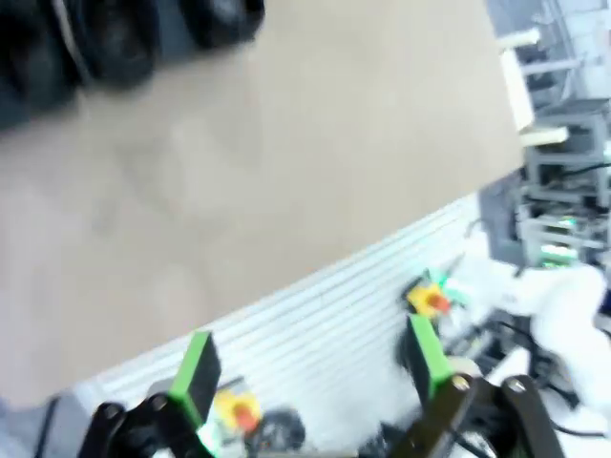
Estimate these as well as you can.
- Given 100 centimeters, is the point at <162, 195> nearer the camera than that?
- yes
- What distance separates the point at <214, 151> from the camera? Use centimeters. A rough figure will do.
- It's about 43 centimeters away.
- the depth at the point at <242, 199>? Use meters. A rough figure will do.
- It's 0.46 meters away.
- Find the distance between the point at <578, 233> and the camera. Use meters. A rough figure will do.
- About 2.01 meters from the camera.
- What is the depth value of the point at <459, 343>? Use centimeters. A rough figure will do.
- Its depth is about 93 centimeters.
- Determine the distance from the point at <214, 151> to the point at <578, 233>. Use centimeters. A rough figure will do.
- The distance is about 264 centimeters.
